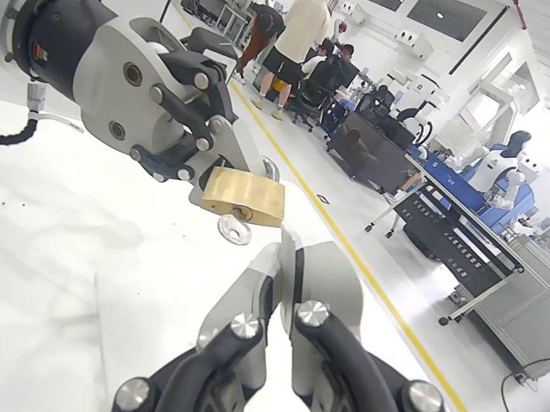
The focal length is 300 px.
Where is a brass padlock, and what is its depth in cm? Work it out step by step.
Location: (245, 199)
Opposite edges: (239, 219), (251, 173)
Apparent span = sqrt((251 - 239)**2 + (219 - 173)**2) = 48 px
Real span ~ 2.9 cm
Depth = focal length * real span / apparent span = 300 * 2.9 / 48 = 18.1 cm
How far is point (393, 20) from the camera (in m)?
5.933
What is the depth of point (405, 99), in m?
4.266
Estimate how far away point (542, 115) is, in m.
5.217
